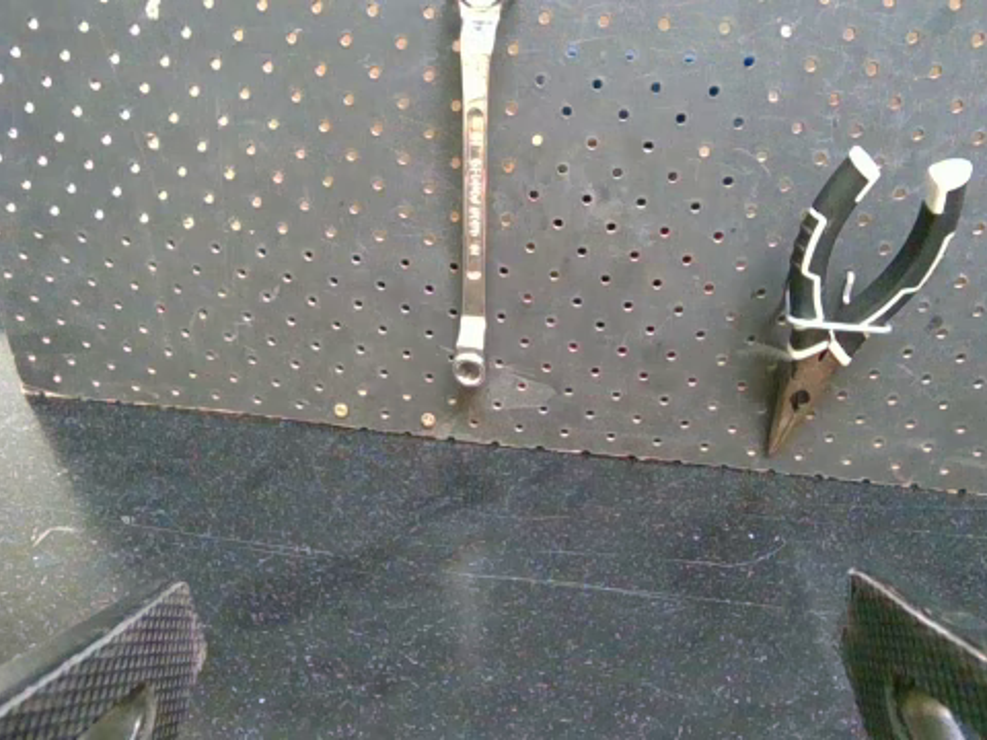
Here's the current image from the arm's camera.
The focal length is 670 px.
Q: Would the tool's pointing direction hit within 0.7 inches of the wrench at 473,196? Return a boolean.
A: false
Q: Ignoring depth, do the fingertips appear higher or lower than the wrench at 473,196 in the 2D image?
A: lower
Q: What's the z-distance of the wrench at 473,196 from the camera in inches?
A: 12.6 inches
